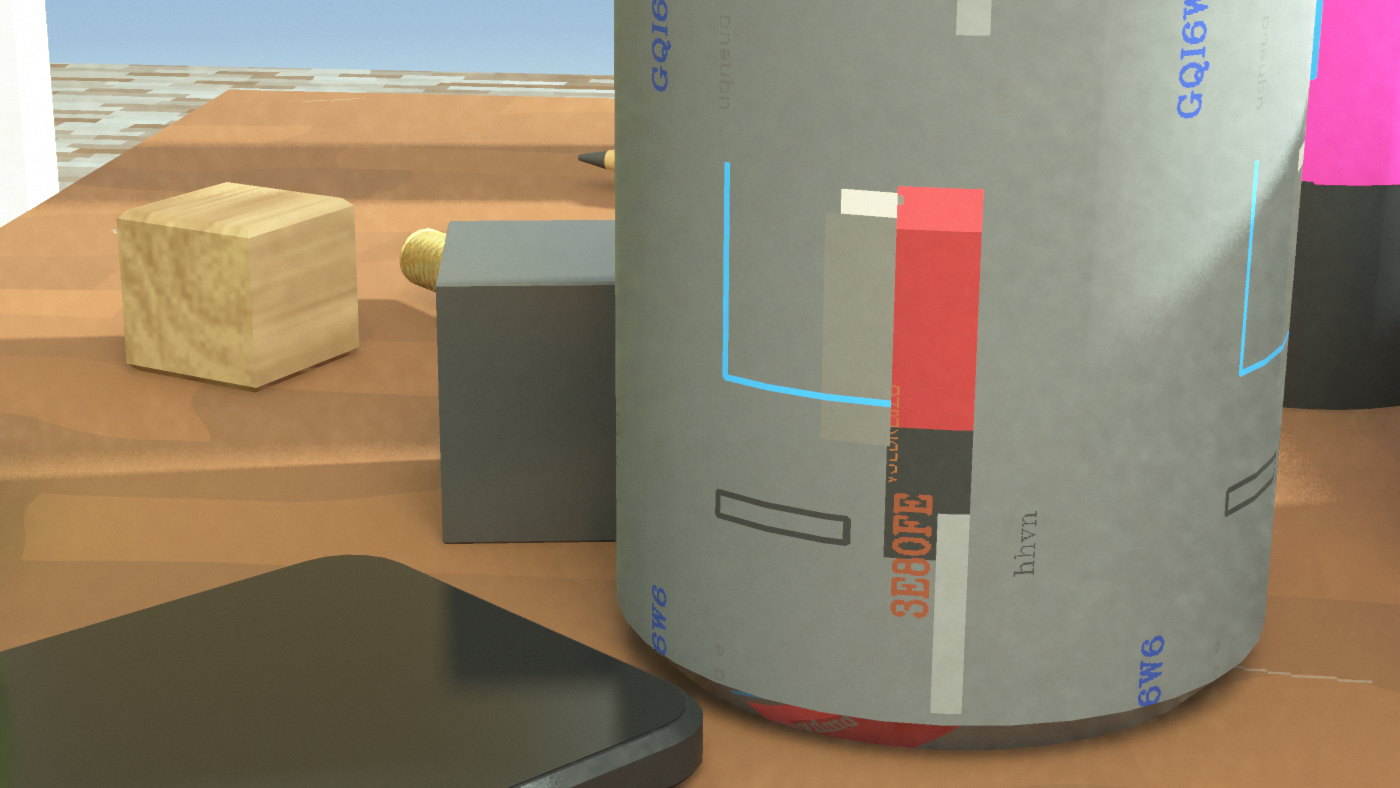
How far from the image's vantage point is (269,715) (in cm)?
27.2

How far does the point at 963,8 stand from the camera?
251 mm

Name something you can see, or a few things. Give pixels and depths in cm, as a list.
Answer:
- cube (238, 285): 41.3 cm

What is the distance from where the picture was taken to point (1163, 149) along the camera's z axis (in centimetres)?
26.0

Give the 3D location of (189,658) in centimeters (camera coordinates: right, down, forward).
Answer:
(-6.2, 3.2, 28.8)

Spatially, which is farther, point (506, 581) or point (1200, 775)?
point (506, 581)

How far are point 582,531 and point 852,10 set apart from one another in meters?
0.117

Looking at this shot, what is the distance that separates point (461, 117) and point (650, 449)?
1.299ft

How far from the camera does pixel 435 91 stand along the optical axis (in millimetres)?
4617

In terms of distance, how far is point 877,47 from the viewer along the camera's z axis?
0.254 meters

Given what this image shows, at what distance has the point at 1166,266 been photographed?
0.265 m

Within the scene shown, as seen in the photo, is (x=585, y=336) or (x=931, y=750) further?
(x=585, y=336)

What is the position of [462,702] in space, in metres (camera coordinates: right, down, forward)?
(-0.028, 0.036, 0.276)

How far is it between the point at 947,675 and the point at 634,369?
0.178ft

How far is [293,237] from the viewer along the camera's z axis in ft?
1.378

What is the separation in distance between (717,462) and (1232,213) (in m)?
0.066

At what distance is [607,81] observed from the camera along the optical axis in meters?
4.737

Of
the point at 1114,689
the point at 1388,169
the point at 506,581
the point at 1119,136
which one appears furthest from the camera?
the point at 1388,169
